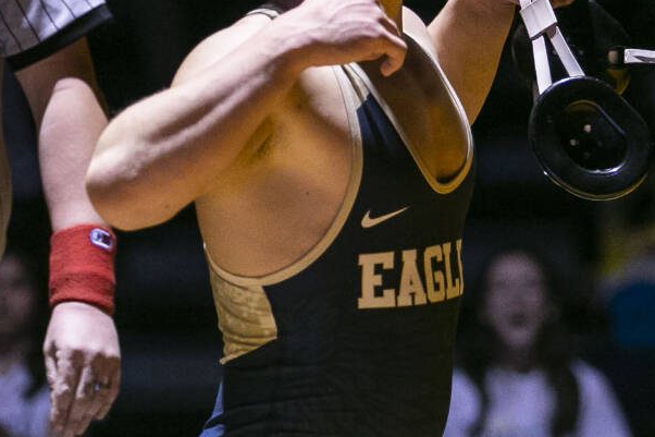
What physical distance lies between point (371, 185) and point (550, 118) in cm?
24

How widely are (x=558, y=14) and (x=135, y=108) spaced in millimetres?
891

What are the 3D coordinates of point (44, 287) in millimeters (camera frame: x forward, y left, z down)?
(12187, 923, 223)

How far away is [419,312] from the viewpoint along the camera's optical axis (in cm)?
472

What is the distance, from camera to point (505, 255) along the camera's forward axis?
1149cm

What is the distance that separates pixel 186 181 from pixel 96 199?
156 mm

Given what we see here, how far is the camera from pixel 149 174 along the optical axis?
4286 mm

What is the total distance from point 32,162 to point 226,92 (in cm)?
894

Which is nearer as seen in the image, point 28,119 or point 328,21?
point 328,21

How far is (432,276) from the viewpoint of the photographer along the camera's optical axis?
4742mm

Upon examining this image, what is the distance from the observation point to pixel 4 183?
5.37 m

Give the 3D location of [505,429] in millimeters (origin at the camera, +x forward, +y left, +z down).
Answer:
(11257, -536, 637)

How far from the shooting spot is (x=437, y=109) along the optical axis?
486 centimetres

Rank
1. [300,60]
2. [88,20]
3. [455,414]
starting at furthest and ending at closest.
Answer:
[455,414], [88,20], [300,60]

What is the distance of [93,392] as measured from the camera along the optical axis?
480cm

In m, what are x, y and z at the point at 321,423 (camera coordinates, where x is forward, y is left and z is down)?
(4.59, 0.01, 0.25)

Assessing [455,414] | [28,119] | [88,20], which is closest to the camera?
[88,20]

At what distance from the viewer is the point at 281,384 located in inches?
182

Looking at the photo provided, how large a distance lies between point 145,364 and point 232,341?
870 cm

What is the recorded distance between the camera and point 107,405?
4.84m

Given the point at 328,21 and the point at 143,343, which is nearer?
the point at 328,21

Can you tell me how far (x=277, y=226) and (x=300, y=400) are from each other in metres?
0.22

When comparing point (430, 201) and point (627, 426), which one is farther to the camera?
point (627, 426)
